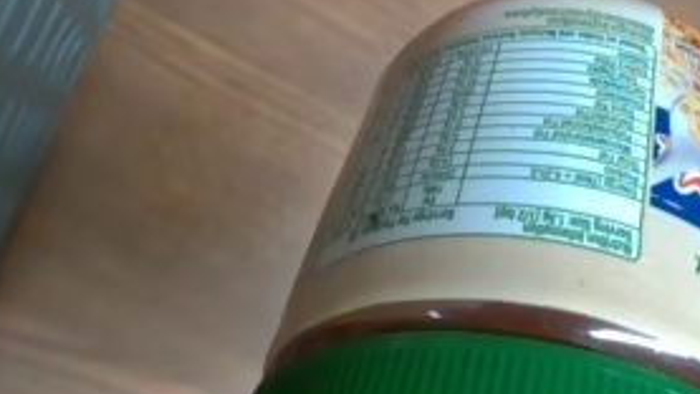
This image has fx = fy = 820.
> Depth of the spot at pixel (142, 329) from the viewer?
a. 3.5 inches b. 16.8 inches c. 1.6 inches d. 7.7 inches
b
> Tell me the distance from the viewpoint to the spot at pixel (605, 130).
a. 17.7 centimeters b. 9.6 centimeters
b
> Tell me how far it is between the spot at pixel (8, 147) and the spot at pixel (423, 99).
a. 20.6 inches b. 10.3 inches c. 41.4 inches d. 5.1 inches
b
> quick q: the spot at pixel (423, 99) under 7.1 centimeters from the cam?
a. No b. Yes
a
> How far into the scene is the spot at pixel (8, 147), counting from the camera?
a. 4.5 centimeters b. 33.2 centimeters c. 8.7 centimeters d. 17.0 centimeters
b
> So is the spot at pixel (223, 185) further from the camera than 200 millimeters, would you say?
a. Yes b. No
a
